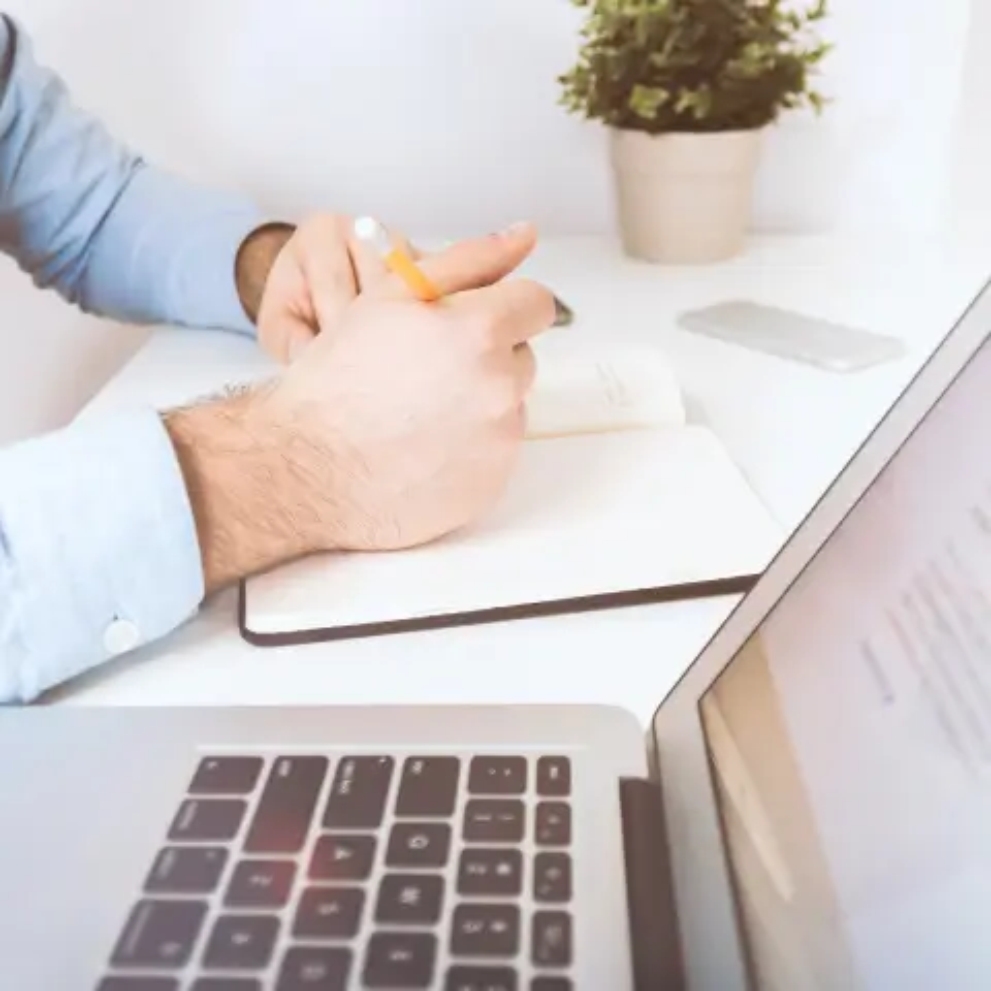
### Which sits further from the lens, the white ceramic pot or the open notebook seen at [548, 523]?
white ceramic pot

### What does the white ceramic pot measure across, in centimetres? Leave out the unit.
8.7

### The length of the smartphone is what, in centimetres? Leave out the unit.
12.2

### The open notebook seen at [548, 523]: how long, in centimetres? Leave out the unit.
29.8

